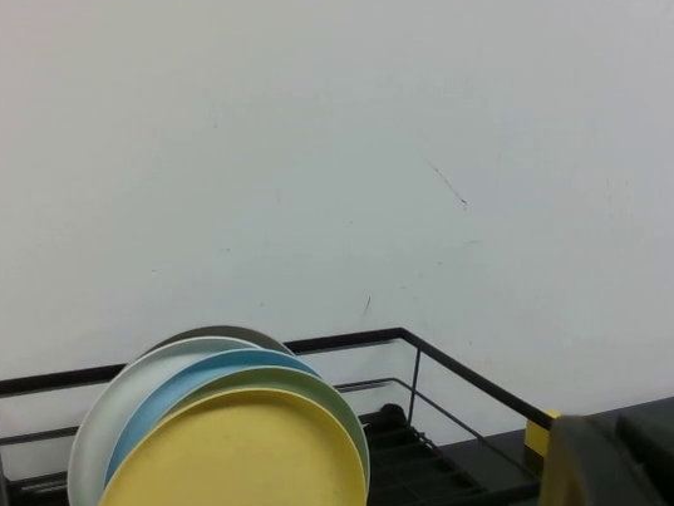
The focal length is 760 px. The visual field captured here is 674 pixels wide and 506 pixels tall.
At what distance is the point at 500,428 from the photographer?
2.826ft

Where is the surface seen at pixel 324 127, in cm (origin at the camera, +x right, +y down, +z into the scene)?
(-1.1, -11.1, 67.4)

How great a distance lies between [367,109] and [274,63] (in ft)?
0.325

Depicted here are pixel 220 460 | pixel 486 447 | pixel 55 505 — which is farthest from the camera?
pixel 486 447

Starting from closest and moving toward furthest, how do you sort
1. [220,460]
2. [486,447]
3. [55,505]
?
[220,460] < [55,505] < [486,447]

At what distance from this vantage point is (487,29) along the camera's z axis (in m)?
0.718

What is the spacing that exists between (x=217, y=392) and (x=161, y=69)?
0.259 m

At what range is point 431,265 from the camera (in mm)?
767

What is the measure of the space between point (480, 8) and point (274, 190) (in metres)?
0.252

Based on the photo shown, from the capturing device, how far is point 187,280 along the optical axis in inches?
25.90

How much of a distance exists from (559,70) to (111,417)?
0.533m

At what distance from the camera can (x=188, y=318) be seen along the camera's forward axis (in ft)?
2.194

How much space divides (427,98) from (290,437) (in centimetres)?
34.1

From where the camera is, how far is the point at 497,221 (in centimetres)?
78.6

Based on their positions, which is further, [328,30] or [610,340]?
[610,340]

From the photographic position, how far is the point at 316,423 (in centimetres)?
55.2

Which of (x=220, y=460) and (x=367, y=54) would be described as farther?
(x=367, y=54)

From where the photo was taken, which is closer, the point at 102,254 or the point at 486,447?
the point at 102,254

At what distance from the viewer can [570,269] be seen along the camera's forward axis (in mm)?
840

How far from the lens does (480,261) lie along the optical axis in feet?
2.592

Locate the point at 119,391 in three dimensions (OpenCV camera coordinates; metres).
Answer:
(-0.157, 0.100, 0.542)

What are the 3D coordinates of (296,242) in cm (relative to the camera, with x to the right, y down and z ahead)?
(-3.7, -0.9, 69.6)

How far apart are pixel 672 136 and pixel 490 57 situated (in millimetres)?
262
